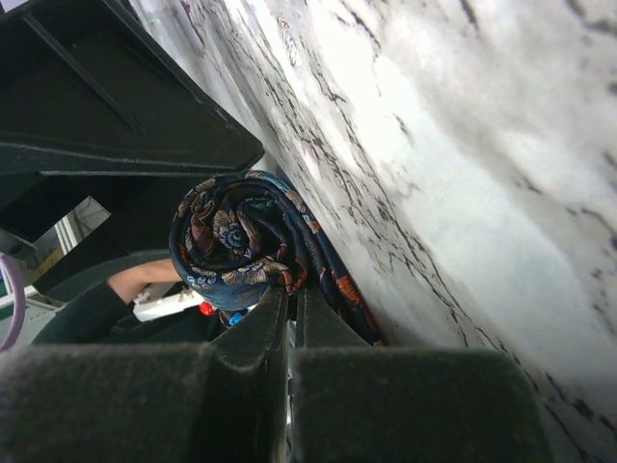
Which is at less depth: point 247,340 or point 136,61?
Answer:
Point 247,340.
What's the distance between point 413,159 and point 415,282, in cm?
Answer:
2.9 cm.
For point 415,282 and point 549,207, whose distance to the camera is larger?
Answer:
Point 415,282.
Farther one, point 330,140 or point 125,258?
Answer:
Point 125,258.
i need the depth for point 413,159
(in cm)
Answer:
6.0 cm.
